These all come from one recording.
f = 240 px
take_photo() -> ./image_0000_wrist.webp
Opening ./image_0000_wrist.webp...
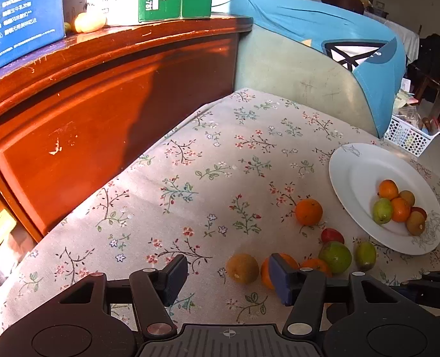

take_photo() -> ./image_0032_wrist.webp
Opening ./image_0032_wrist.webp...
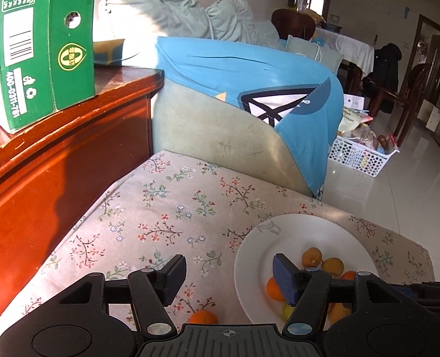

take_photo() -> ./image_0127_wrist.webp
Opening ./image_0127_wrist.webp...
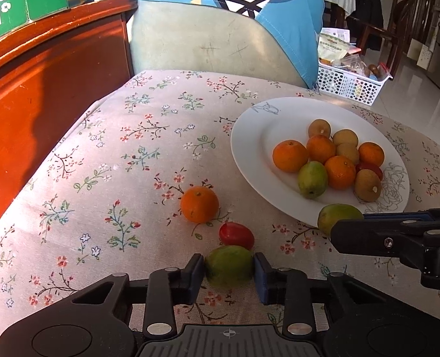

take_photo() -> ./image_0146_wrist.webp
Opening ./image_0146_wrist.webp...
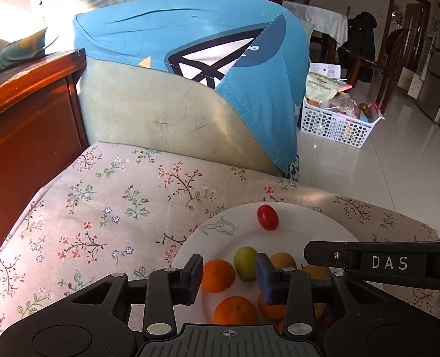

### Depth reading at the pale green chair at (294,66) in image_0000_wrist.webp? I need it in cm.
41.2 cm

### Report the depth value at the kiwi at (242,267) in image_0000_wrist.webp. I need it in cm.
18.6 cm

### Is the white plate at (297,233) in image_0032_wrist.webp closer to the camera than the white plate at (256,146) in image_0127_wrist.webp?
no

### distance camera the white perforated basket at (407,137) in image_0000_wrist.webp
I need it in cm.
100.5 cm

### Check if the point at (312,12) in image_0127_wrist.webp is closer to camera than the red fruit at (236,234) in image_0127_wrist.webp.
no

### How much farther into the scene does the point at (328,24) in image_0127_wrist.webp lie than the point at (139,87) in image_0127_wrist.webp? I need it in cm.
185.4 cm

